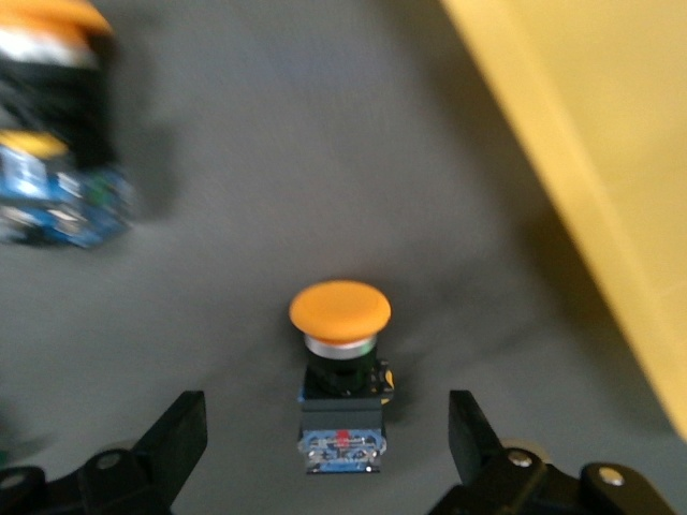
| the yellow button near <337, 311> - width | 1.6 inches |
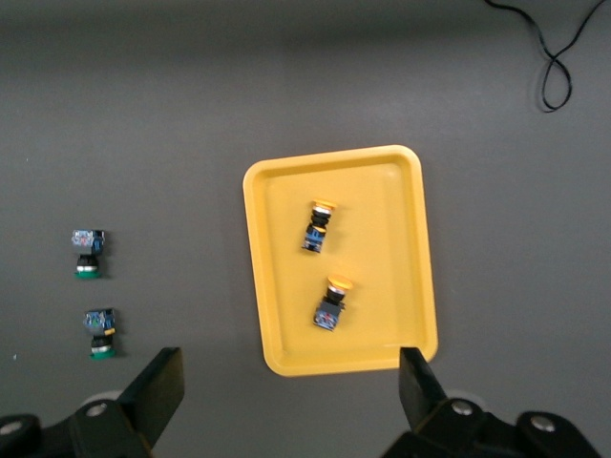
| the yellow tray - width | 10.4 inches |
